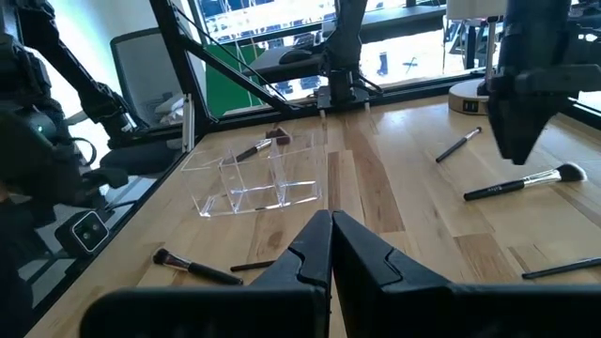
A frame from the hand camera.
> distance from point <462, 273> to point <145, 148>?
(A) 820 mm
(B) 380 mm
(A) 820 mm
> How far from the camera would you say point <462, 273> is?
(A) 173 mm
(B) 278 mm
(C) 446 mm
(B) 278 mm
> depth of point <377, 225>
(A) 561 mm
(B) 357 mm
(B) 357 mm
